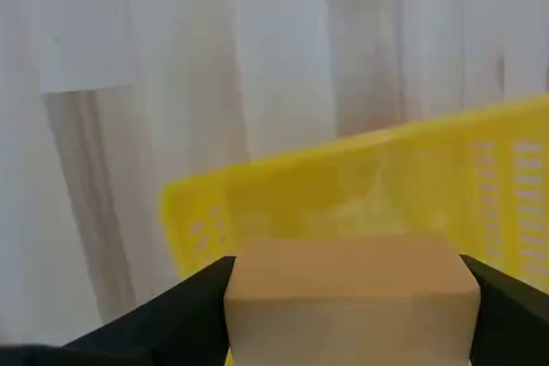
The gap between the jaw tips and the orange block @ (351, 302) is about 1.0 inches.
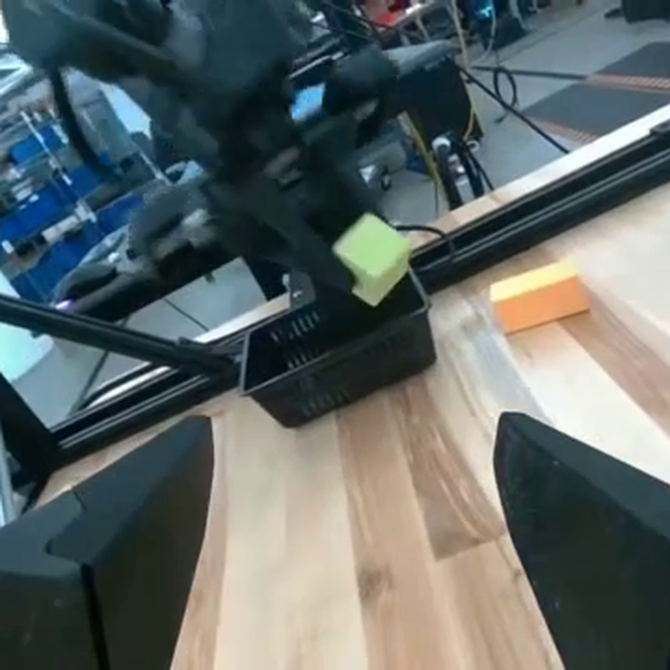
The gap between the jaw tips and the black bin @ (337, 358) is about 12.4 inches.
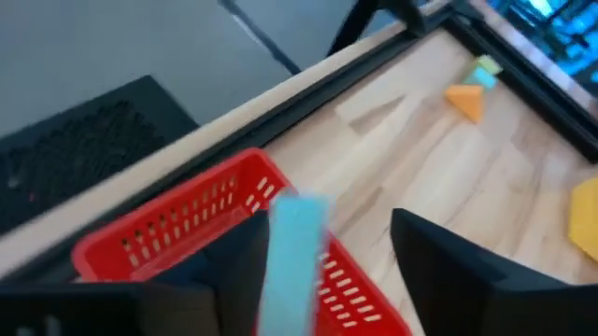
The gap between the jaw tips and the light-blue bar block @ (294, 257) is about 2.4 inches.
